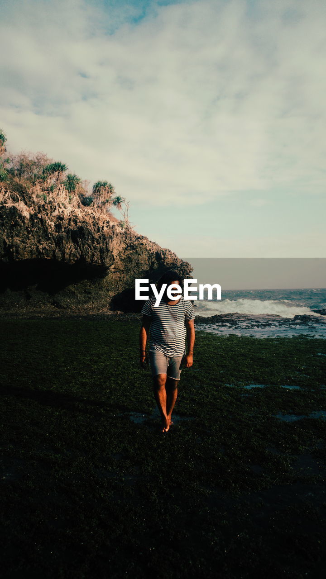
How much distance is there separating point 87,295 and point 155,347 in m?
25.6

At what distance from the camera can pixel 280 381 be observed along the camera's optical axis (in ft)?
26.3

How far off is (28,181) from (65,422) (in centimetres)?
2786

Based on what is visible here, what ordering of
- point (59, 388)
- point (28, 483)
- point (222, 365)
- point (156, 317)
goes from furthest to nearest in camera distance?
point (222, 365)
point (59, 388)
point (156, 317)
point (28, 483)

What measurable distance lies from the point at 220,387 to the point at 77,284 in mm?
23326

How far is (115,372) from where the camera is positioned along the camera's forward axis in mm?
8453

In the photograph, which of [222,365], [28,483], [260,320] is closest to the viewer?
[28,483]

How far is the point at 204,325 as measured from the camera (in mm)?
23469

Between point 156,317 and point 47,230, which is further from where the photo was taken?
point 47,230

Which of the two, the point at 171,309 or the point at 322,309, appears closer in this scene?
the point at 171,309

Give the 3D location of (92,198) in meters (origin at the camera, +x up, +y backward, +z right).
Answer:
(10.54, -32.78, -8.23)

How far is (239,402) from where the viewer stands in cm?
627

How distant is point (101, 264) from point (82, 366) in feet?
61.1

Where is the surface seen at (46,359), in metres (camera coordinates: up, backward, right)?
(-2.36, -9.47, -3.91)

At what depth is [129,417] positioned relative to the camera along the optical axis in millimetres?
5262

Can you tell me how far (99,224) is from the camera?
88.0ft

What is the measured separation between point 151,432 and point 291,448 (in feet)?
7.10

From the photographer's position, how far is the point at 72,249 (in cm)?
2455

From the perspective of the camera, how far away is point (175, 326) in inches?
185

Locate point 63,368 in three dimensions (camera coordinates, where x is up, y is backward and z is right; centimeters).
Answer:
(-239, -848, -299)

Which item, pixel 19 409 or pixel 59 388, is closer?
pixel 19 409

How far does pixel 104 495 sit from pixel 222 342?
12.3 m

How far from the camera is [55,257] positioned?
2412 cm
